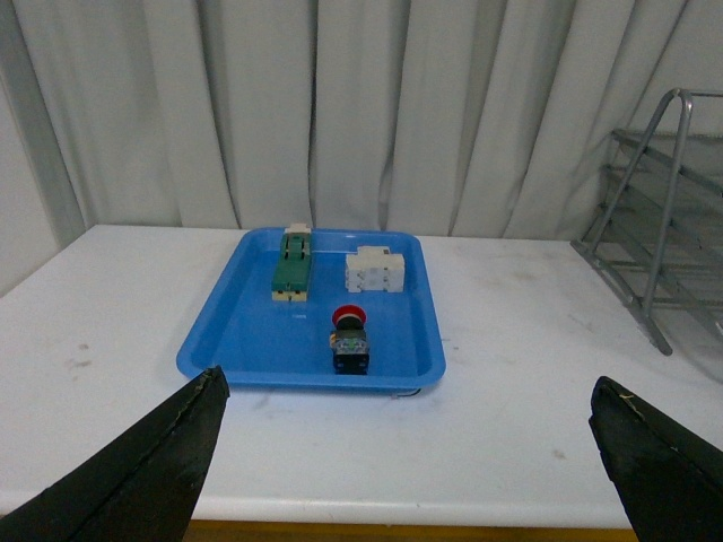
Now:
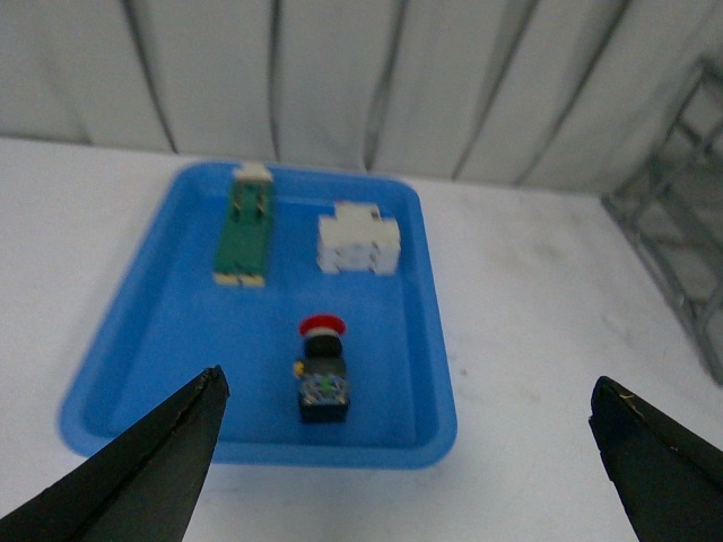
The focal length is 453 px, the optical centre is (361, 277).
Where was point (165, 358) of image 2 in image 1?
[240, 340]
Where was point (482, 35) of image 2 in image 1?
[452, 128]
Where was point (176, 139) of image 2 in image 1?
[243, 219]
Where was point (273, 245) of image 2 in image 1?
[313, 278]
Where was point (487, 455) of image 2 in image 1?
[473, 394]
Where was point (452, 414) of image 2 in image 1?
[441, 358]
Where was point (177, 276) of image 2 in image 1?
[246, 296]
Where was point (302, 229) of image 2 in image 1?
[334, 268]
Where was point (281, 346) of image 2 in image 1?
[321, 334]
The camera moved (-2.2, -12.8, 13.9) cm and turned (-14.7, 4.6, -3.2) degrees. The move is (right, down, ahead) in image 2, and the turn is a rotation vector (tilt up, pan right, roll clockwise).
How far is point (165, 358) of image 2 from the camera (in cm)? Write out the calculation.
Match in image 1: (240, 340)
Lens distortion: small
Without the rotation = (240, 340) rotated by (14.7, -4.6, 3.2) degrees = (200, 215)
Shift in y = 215 - 358 = -143 px
Pixels from centre = 215 - 277 = -62 px
Depth = (focal length * move down - pixels from centre * move ahead) / shift = (453 * (-12.8) - (-62) * 13.9) / (-143) = (-5798.4 - (-861.8)) / (-143) = -4936.6 / (-143) = 34.5 cm
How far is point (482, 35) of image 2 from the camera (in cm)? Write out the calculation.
Match in image 1: (452, 128)
Lens distortion: small
Without the rotation = (452, 128) rotated by (14.7, -4.6, 3.2) degrees = (436, -7)
Shift in x = 436 - 482 = -46 px
Pixels from centre = 436 - 361 = 75 px
Depth = (focal length * move right - pixels from centre * move ahead) / shift = (453 * (-2.2) - 75 * 13.9) / (-46) = (-996.6 - 1042.5) / (-46) = -2039.1 / (-46) = 44.3 cm
